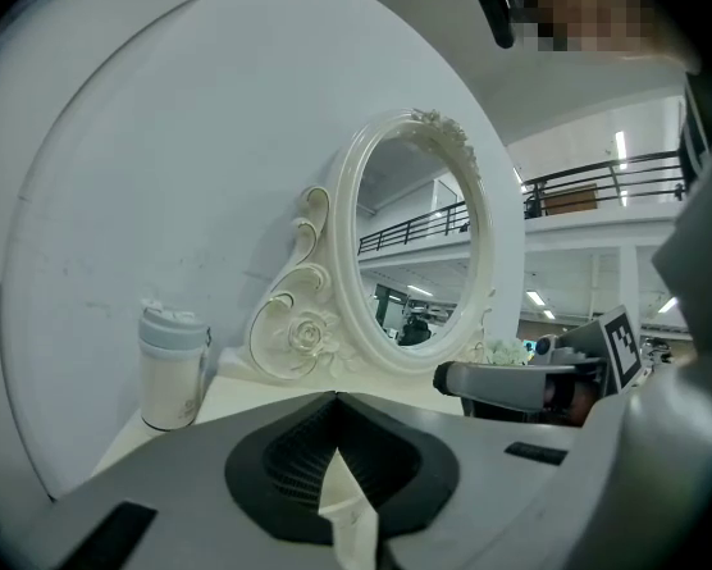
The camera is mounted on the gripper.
**Which is farther out, the surface at (185, 325) or the surface at (316, 319)?**
the surface at (316, 319)

**Which is farther out, the surface at (196, 251) or the surface at (290, 156)?**
the surface at (290, 156)

**So how far away from us is the surface at (313, 238) in this picture? Measure in inches.**
11.6 inches

**Find the depth of the surface at (274, 183). Measure in inches.**
12.5 inches

**what depth is the surface at (223, 171) at
Measure in inches.**
10.7 inches

